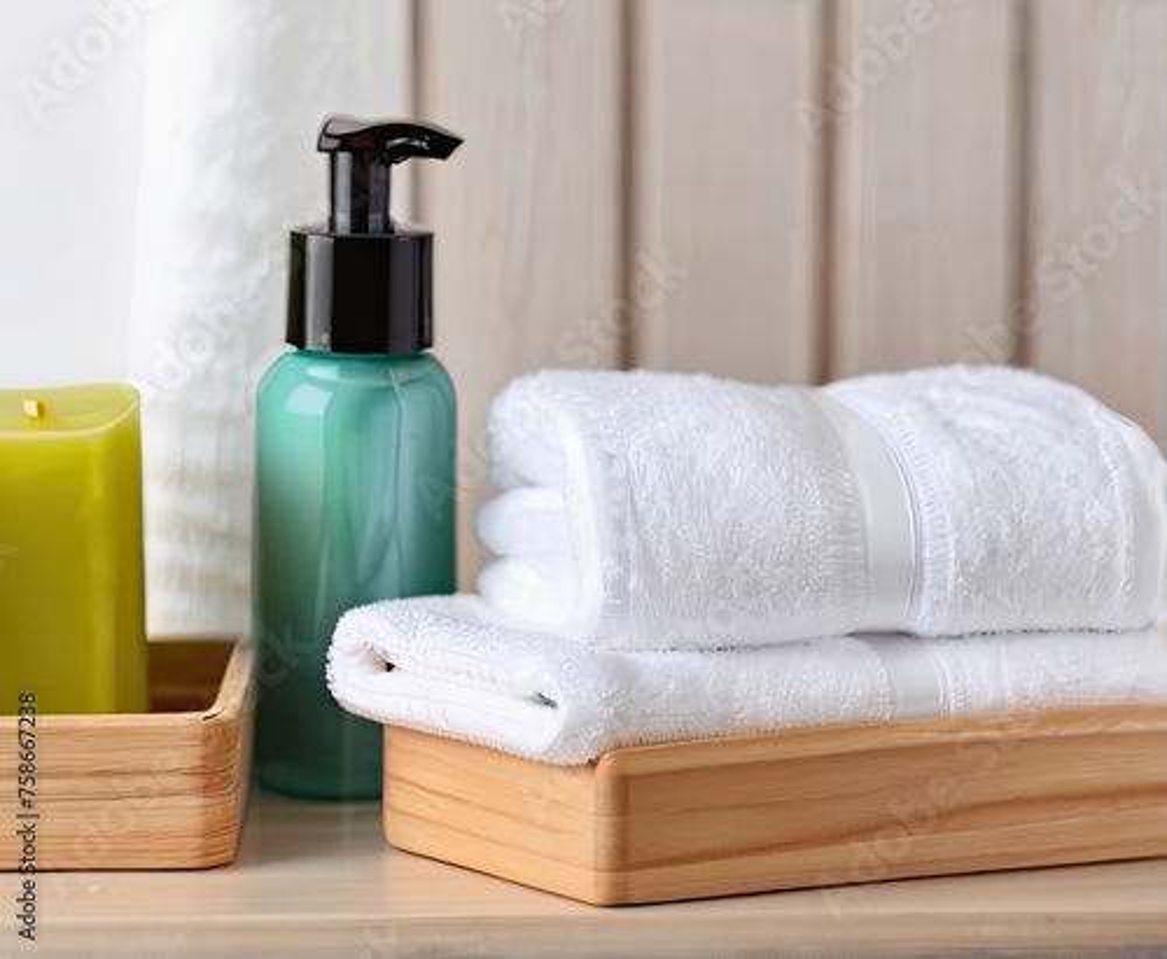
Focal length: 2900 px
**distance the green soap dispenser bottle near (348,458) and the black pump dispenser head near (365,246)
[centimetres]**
That's roughly 5.7 cm.

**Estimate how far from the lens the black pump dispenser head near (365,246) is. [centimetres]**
Maybe 73.7 cm.

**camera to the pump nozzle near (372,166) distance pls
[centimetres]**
About 74.3 cm.

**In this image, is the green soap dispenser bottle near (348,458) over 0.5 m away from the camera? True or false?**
true

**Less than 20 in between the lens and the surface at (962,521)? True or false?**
false

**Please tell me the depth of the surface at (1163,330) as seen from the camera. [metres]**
0.863 m.

